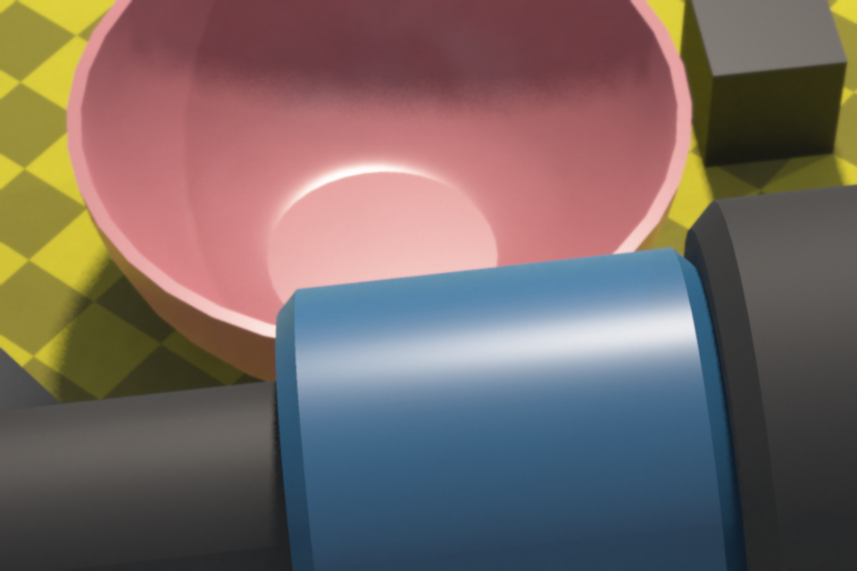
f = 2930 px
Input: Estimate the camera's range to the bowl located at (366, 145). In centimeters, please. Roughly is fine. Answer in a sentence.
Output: That's 68 cm.
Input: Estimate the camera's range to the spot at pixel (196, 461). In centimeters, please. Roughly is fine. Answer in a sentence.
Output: That's 40 cm.
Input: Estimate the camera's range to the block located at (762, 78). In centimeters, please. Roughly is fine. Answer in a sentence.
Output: That's 66 cm.
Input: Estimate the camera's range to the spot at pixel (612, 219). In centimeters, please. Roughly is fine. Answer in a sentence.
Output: That's 65 cm.
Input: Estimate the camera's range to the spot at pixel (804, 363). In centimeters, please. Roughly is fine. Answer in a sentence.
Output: That's 38 cm.
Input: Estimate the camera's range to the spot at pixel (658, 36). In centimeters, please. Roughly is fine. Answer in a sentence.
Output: That's 64 cm.
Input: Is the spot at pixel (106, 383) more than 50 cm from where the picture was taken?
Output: Yep.
